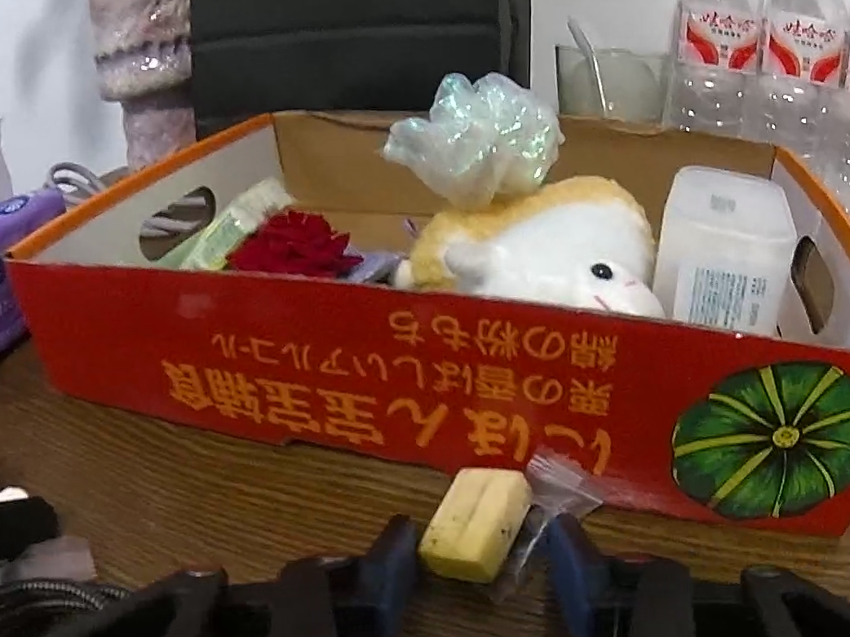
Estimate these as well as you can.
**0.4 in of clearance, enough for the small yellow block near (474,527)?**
No.

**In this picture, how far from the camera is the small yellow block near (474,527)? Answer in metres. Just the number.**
0.157

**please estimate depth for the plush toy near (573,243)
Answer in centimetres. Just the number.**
17.7

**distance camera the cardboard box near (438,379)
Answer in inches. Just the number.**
6.5

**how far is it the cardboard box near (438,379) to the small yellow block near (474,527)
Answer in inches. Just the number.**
1.6

